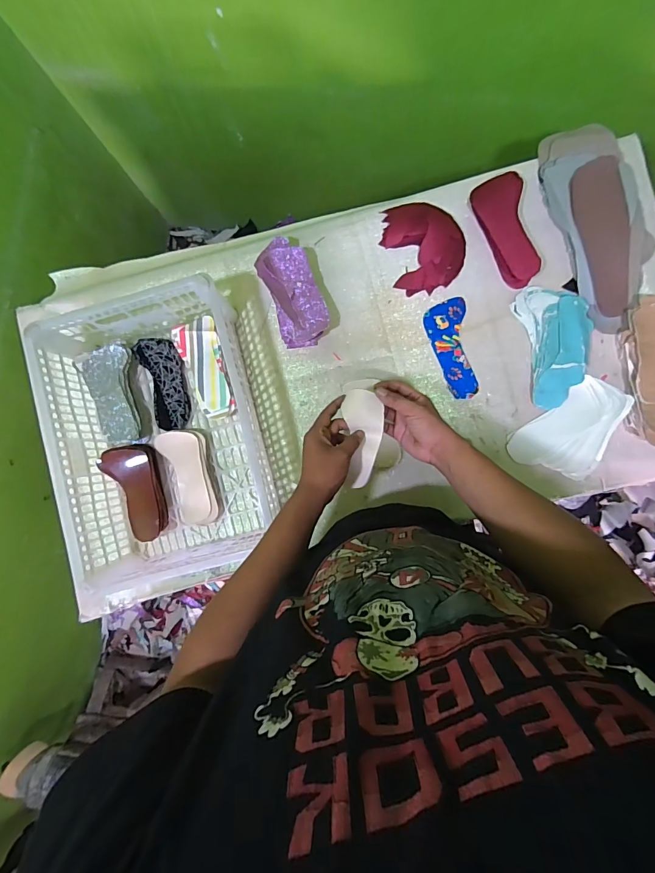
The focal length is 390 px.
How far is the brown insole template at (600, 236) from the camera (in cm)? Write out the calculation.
Endpoints: (589, 161), (621, 317)
Physical span ≈ 27.2 cm
Span in the image = √((621 − 589)² + (317 − 161)²) = 159 px
Depth = focal length × physical span / span in the image = 390 × 27.2 / 159 = 66.7 cm
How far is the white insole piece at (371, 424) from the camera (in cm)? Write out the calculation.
Endpoints: (361, 388), (361, 487)
Physical span ≈ 14.8 cm
Span in the image = 487 − 388 = 99 px
Depth = focal length × physical span / span in the image = 390 × 14.8 / 99 = 58.3 cm
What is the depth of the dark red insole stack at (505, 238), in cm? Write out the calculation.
Endpoints: (486, 180), (530, 282)
Physical span ≈ 19.6 cm
Span in the image = √((530 − 486)² + (282 − 180)²) = 111 px
Depth = focal length × physical span / span in the image = 390 × 19.6 / 111 = 68.9 cm
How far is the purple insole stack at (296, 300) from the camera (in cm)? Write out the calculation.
Endpoints: (272, 240), (313, 346)
Physical span ≈ 20.5 cm
Span in the image = √((313 − 272)² + (346 − 240)²) = 114 px
Depth = focal length × physical span / span in the image = 390 × 20.5 / 114 = 70.1 cm
